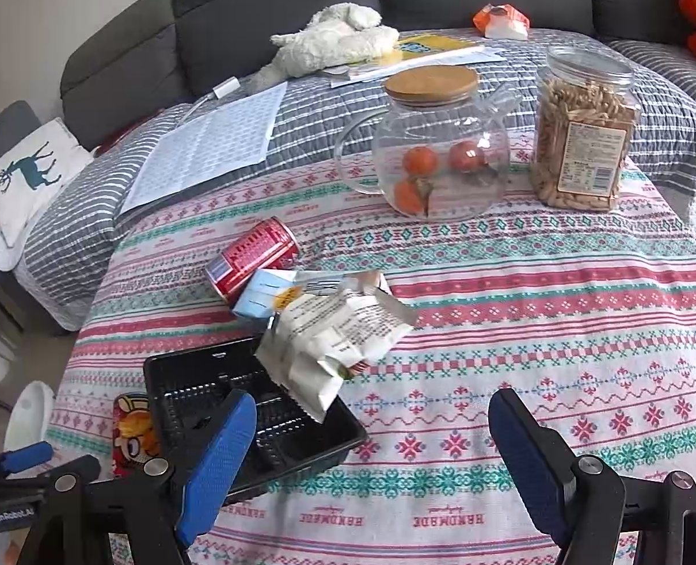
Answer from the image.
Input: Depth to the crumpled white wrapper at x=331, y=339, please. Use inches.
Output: That's 8.4 inches.
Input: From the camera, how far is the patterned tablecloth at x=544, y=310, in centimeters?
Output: Around 23.7 centimeters.
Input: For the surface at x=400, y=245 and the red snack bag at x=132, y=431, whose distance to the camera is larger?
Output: Farther: the surface at x=400, y=245
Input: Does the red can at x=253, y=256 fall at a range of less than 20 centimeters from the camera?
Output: no
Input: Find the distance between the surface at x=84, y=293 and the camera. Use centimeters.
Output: Its depth is about 69.7 centimeters.
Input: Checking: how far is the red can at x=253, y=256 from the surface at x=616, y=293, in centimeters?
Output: Straight line: 31.0 centimeters.
